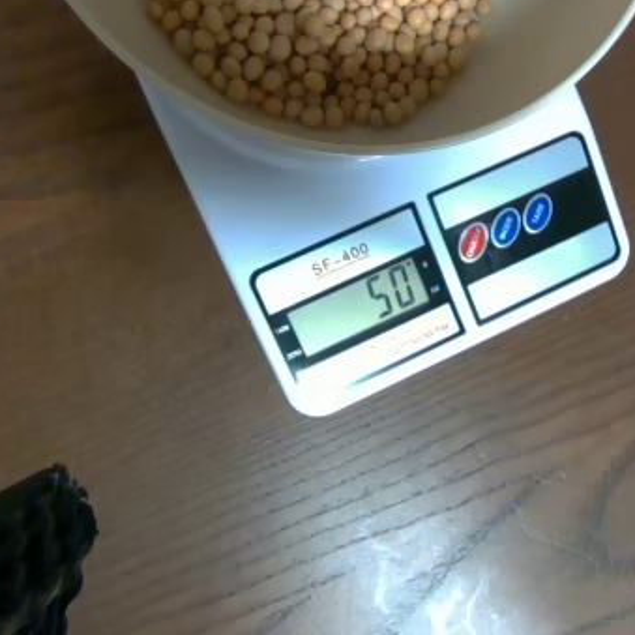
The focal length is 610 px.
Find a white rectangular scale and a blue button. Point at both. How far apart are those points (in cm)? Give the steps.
White rectangular scale: at (394, 253), depth ≈ 23.1 cm
Blue button: at (540, 210), depth ≈ 24.0 cm
Difference across the image ≈ 6.1 cm
Depth difference = 24.0 - 23.1 = 0.9 cm
Total distance = √(difference across the image² + depth difference²) = √(6.1² + 0.9²) = 6.2 cm
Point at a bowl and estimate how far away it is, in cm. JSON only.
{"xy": [564, 0], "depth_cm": 18.3}
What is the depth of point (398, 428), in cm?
25.3
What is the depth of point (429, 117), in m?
0.198
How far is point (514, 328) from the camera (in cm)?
25.9
